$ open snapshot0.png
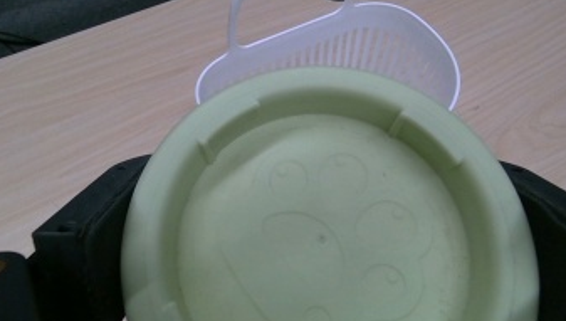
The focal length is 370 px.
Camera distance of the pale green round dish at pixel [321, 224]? 0.072 m
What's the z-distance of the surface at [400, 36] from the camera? 0.266 m
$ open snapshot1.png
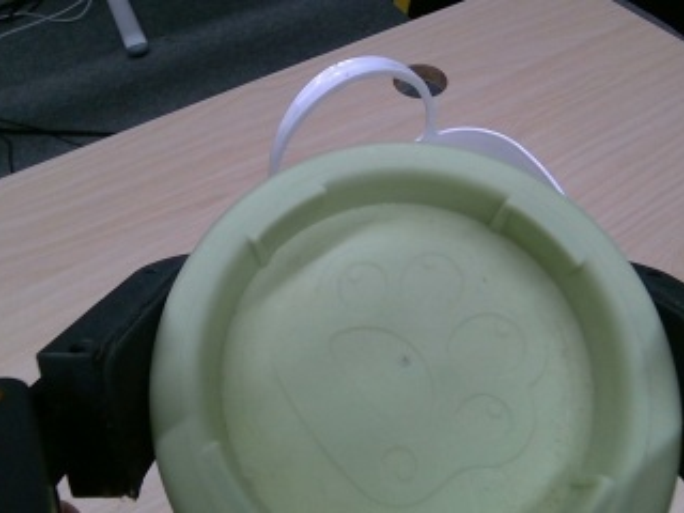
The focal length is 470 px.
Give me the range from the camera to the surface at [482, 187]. 0.075 m
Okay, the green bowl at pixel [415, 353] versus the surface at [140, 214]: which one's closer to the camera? The green bowl at pixel [415, 353]
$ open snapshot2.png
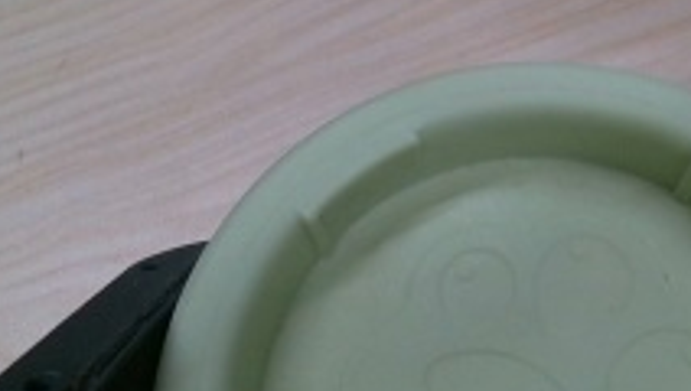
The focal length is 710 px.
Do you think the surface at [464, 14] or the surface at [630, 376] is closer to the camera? The surface at [630, 376]
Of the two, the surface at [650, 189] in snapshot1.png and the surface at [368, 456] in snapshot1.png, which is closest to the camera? The surface at [368, 456] in snapshot1.png
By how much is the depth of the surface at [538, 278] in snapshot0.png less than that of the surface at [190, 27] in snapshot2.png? 0.127 m
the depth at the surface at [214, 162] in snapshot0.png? 0.076 m
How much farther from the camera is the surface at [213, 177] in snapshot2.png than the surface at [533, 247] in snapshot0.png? 0.106 m
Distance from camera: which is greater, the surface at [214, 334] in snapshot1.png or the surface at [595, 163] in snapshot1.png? The surface at [595, 163] in snapshot1.png
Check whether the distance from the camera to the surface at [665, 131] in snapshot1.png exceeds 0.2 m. Yes
